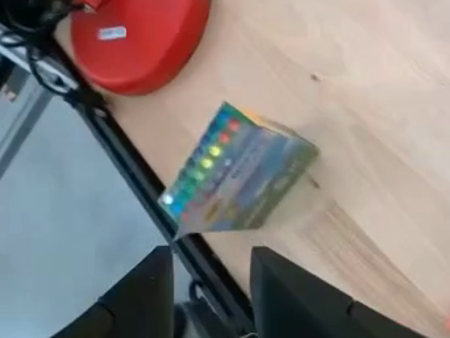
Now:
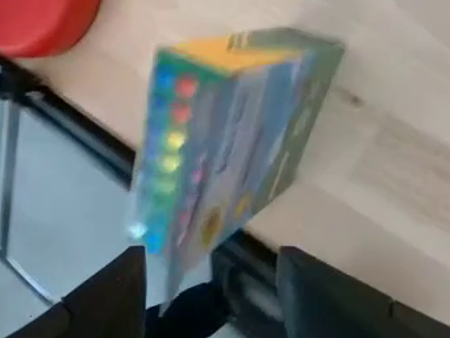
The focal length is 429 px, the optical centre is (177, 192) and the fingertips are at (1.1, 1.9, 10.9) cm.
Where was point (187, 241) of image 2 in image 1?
[198, 212]
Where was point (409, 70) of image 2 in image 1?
[351, 177]
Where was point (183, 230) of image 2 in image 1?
[199, 204]
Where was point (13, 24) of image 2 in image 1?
[109, 64]
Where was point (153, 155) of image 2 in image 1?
[200, 155]
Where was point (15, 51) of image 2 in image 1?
[100, 82]
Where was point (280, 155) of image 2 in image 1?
[262, 196]
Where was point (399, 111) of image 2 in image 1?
[339, 200]
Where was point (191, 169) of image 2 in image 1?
[219, 168]
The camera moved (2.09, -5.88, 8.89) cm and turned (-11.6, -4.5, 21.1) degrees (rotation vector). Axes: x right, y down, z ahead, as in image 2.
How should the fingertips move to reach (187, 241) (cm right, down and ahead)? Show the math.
Same point in image 1: (198, 212)
Lens distortion: small
With the camera's turn undone = (198, 212) rotated by (11.6, 4.5, -21.1) degrees = (222, 111)
Shift in y = 111 − 241 = -130 px
Pixels from centre = 111 − 192 = -81 px
Depth = (focal length × move down − pixels from centre × move ahead) / shift = (429 × (-5.88) − (-81) × 8.89) / (-130) = (-2522.52 − (-720.09)) / (-130) = -1802.43 / (-130) = 13.9 cm
Right of the camera = (x − centre x) × depth / focal length = (187 − 177) × 13.9 / 429 = 0.3 cm
Down from the camera = (y − centre y) × depth / focal length = (241 − 192) × 13.9 / 429 = 1.6 cm
From the fingertips = (right, down, depth) − fingertips = (0.3, 1.6, 13.9) − (1.1, 1.9, 10.9) = (-0.8, -0.3, 3.0) cm
Would closing now pinch that exact spot? no
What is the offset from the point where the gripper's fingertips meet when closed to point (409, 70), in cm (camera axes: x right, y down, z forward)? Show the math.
Same point in image 1: (351, 177)
Lens distortion: small
With the camera's turn undone = (351, 177) rotated by (11.6, 4.5, -21.1) degrees = (364, 14)
Shift in y = 14 − 70 = -56 px
Pixels from centre = 14 − 192 = -178 px
Depth = (focal length × move down − pixels from centre × move ahead) / shift = (429 × (-5.88) − (-178) × 8.89) / (-56) = (-2522.52 − (-1582.42)) / (-56) = -940.1 / (-56) = 16.8 cm
Right of the camera ≈ 9.2 cm
Down from the camera ≈ -4.9 cm
From the fingertips = (right, down, depth) − fingertips = (9.2, -4.9, 16.8) − (1.1, 1.9, 10.9) = (8.1, -6.8, 5.9) cm
Would closing now pinch that exact spot? no
